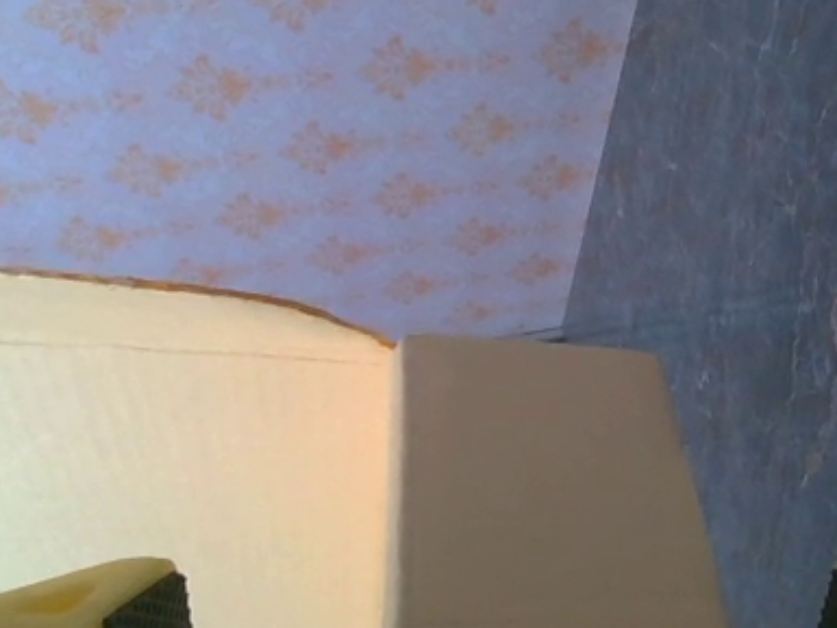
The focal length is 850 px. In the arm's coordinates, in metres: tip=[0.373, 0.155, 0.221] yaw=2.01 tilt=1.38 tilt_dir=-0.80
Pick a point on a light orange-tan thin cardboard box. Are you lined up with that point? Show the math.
Light orange-tan thin cardboard box: at (455, 520)
Going straight down, the gripper lands at: (503, 594)
Offset right in the picture: about -0.012 m
Offset up in the picture: about -0.005 m (measured parallel to the ground, though from here the point appears above the landing spot)
Picture right, in the arm's axes = (cos(yaw), sin(yaw)) = (cos(2.01), sin(2.01)) = (-0.425, 0.905)
Picture up, in the arm's axes = (-sin(yaw), cos(yaw)) = (-0.905, -0.425)
Move = offset right * picture right + offset up * picture up = -0.012 * (-0.425, 0.905) + (-0.005) * (-0.905, -0.425) = (0.010, -0.009) m
Target = tip + move = (0.373, 0.155) + (0.010, -0.009) = (0.383, 0.146) m
Distance to move = sqrt(0.010^2 + (-0.009)^2) = 0.013 m
Lined up (within 0.02 m)? 0.013 < 0.02, so yes
